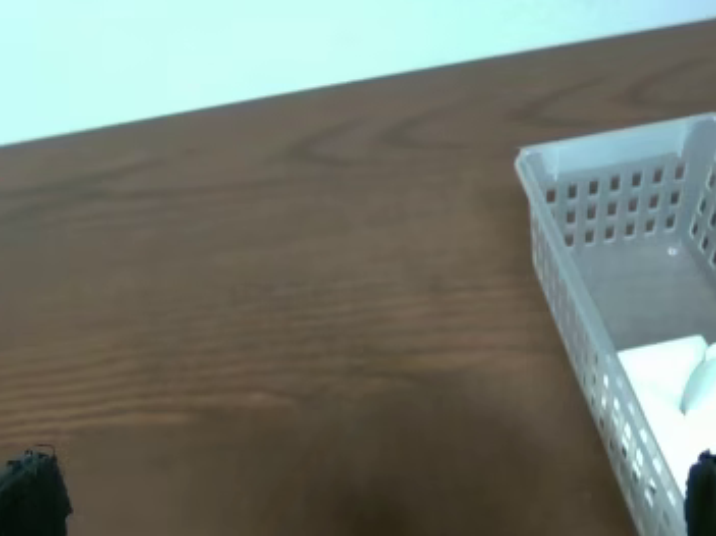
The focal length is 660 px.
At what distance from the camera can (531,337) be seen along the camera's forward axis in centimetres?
40.3

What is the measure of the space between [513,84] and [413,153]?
126 millimetres

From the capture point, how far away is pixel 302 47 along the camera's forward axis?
1.961 ft

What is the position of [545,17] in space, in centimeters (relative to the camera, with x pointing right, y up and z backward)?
(17.0, 22.7, -59.2)

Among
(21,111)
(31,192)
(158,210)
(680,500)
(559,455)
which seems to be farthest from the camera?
(21,111)

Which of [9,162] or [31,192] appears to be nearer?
[31,192]

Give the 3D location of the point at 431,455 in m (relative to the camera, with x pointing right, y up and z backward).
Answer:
(0.040, -0.102, -0.361)

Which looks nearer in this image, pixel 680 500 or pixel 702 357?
pixel 680 500

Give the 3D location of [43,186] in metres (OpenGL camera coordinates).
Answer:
(-0.280, 0.073, -0.591)

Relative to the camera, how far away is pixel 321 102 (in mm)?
613

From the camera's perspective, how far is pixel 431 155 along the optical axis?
53.7 cm

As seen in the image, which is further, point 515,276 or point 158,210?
point 158,210

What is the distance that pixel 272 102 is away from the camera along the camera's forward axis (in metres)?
0.626

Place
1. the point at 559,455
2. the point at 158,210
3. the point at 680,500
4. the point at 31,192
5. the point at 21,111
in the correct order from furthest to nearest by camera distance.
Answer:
the point at 21,111, the point at 31,192, the point at 158,210, the point at 559,455, the point at 680,500

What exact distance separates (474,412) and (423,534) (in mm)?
74

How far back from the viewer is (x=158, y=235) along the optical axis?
1.707 feet

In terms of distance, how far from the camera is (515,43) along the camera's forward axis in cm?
61.0

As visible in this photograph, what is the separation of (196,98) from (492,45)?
28.2 centimetres

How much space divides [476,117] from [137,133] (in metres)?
0.315

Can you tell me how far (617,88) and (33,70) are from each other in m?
0.516

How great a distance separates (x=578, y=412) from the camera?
1.196 ft

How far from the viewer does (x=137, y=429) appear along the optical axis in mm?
401

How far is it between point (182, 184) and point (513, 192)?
0.273 metres
